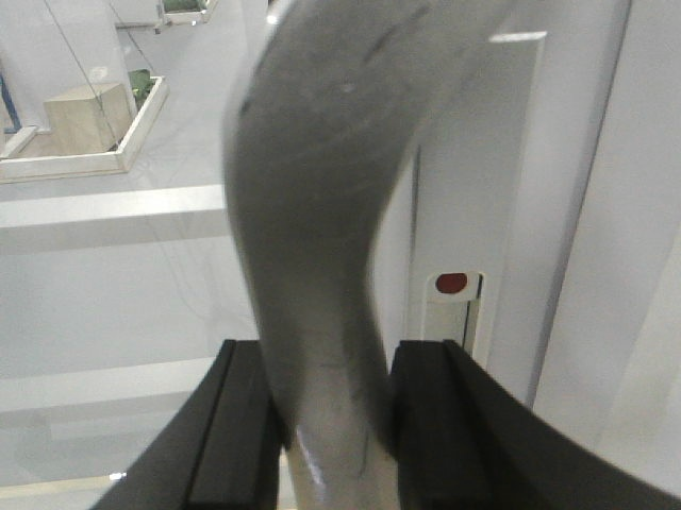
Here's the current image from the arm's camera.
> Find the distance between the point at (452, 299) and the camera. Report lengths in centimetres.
22.3
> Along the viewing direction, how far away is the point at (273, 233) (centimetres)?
6.8
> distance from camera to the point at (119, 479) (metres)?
0.071
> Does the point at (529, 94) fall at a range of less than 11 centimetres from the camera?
No
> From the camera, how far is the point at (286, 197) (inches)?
2.5
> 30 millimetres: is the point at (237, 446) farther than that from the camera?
Yes
